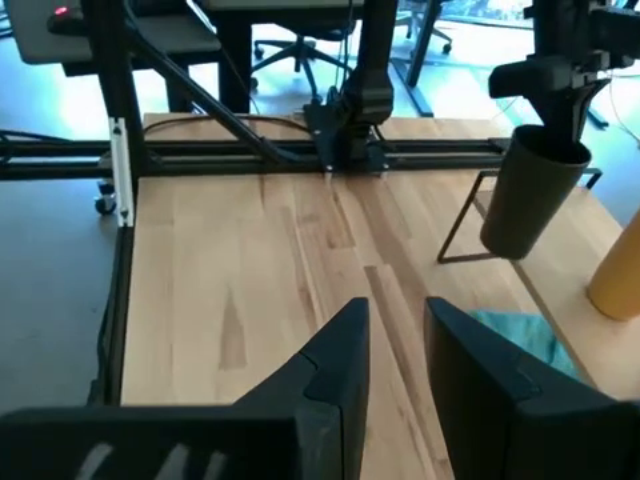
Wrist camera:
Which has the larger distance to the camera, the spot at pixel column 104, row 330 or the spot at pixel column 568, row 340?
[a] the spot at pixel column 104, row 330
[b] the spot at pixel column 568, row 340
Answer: a
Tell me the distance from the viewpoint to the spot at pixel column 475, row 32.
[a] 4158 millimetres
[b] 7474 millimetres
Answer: a
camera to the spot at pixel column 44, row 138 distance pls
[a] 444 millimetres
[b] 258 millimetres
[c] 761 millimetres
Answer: c
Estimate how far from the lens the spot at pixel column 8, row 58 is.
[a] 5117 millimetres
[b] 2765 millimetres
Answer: b
